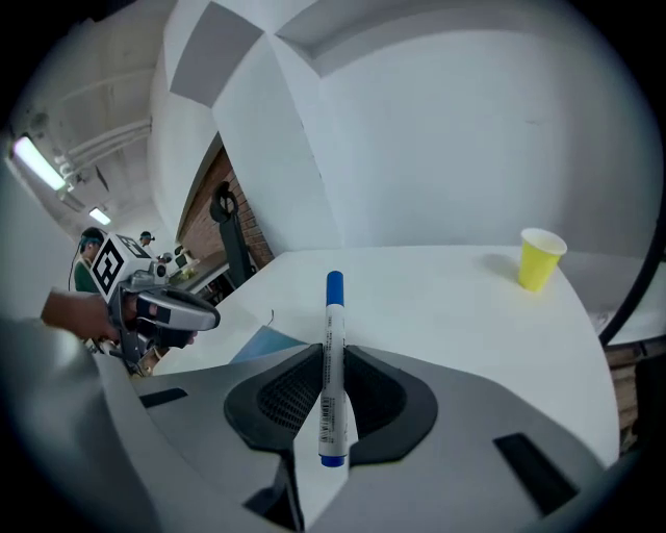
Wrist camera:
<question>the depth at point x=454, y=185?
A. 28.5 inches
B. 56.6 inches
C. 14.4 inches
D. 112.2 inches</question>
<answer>C.</answer>
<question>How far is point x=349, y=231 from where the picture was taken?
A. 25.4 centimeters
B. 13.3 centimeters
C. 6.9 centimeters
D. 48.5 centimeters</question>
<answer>D.</answer>
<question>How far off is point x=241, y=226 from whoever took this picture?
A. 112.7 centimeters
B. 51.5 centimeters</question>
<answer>A.</answer>
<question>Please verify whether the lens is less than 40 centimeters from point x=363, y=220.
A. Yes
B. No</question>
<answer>B.</answer>
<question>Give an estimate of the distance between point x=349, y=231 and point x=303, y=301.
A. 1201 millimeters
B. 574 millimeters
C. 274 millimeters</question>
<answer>C.</answer>
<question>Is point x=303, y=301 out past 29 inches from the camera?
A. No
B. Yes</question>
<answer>A.</answer>
